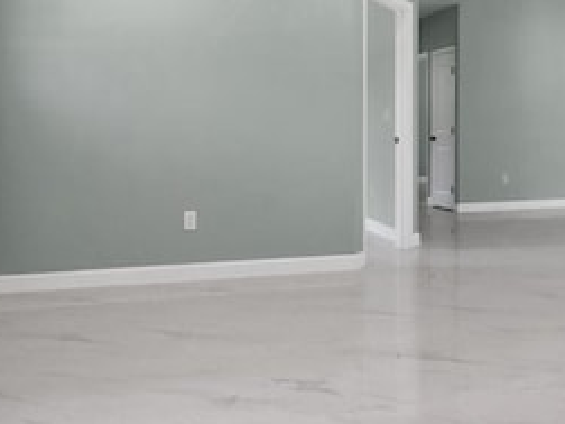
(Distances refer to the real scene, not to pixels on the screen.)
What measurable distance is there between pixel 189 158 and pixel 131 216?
545 mm

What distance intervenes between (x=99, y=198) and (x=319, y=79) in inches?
66.8

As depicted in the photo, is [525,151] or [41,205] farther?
[525,151]

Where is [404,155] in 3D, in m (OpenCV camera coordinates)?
(1.07, -0.49, 6.69)

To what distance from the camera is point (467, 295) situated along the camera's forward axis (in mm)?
4852

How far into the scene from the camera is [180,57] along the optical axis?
534cm

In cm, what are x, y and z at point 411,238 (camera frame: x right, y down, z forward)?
(114, 23, 684)

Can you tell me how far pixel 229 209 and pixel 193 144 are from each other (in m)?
0.51

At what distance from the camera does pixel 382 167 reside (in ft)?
24.5

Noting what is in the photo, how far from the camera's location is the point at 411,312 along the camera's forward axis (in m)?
4.42

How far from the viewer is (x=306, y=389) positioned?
317cm

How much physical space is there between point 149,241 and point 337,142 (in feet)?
4.81

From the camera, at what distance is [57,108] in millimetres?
5249

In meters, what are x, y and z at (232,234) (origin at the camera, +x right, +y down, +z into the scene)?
(-0.33, 0.15, 5.51)

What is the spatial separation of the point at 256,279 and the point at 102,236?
3.49ft

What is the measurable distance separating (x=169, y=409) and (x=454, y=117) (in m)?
7.26

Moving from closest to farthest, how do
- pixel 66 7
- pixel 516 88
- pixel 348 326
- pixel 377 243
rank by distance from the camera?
pixel 348 326 < pixel 66 7 < pixel 377 243 < pixel 516 88

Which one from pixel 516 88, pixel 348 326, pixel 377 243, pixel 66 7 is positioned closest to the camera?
pixel 348 326

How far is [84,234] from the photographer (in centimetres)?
535

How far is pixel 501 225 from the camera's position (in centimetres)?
828

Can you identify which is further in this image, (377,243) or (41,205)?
(377,243)

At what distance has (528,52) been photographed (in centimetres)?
947
